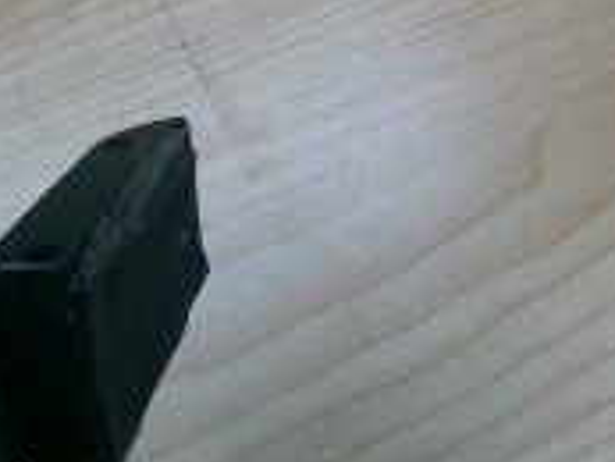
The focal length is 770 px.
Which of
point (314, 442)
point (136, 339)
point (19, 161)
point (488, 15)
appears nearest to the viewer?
point (136, 339)

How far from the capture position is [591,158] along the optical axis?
0.616 feet

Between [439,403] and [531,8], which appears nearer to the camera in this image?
[439,403]

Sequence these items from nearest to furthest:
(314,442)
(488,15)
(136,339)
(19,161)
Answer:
(136,339), (314,442), (19,161), (488,15)

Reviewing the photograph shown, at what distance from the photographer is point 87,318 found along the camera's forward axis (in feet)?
0.25

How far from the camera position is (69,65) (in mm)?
195

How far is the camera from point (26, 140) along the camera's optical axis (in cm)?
18.6

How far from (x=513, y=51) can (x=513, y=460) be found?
0.10 m

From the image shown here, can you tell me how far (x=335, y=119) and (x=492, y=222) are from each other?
0.05 m

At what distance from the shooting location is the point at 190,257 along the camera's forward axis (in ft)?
0.35

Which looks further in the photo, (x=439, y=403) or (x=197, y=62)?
(x=197, y=62)

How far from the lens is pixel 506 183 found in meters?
0.18

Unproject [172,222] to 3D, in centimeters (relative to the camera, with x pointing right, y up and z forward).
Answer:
(-1.6, 0.1, 9.8)

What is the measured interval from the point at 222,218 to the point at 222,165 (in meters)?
0.01

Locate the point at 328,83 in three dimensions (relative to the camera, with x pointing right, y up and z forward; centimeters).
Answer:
(0.6, 3.7, 19.5)

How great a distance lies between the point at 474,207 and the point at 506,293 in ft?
0.07

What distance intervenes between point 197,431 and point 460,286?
0.06 metres

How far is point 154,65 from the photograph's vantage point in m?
0.20

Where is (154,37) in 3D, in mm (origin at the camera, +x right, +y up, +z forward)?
(-38, 49, 199)

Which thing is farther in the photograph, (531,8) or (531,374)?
(531,8)

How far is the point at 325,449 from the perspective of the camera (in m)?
0.16

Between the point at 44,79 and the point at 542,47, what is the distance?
0.13m

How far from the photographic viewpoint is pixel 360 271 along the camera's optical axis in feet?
0.57
